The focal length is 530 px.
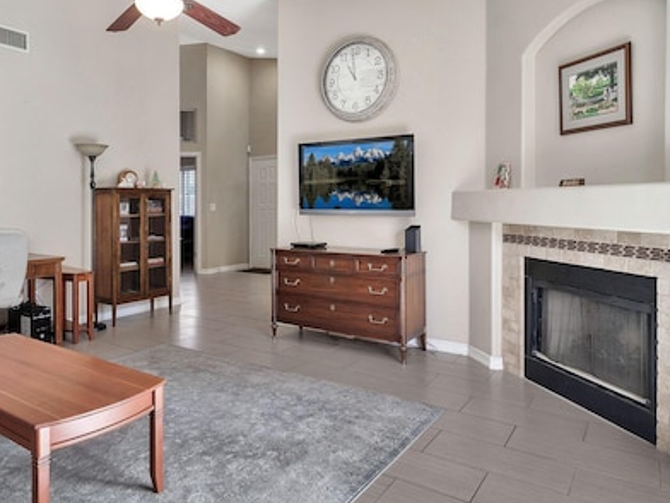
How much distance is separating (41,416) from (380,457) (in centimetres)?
157

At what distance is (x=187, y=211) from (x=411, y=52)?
21.0 feet

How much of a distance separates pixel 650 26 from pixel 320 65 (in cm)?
252

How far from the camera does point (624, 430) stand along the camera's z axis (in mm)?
3200

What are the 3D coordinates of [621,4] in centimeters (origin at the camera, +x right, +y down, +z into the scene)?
(166, -147, 333)

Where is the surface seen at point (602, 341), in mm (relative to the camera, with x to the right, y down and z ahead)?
(1554, 519, 3463)

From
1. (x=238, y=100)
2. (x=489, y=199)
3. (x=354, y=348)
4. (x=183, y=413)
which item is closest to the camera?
(x=183, y=413)

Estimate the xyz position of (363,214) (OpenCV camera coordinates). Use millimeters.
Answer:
(228, -334, 4773)

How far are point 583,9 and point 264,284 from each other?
5.40 meters

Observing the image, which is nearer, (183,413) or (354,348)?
(183,413)

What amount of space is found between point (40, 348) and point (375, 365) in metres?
2.42

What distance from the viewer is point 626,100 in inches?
130

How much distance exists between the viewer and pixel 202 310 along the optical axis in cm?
588

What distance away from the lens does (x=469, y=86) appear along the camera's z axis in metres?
4.33

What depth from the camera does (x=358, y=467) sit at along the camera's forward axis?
2563mm

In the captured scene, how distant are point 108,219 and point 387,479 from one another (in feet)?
12.3

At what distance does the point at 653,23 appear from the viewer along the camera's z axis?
314 centimetres

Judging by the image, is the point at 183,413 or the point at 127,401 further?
the point at 183,413

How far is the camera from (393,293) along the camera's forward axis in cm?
424

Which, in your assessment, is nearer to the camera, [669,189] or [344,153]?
[669,189]

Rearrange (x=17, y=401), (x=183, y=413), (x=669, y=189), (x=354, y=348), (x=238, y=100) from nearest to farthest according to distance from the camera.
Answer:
(x=17, y=401), (x=669, y=189), (x=183, y=413), (x=354, y=348), (x=238, y=100)

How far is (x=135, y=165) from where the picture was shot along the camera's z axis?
5.45m

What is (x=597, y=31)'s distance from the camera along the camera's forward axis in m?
3.49
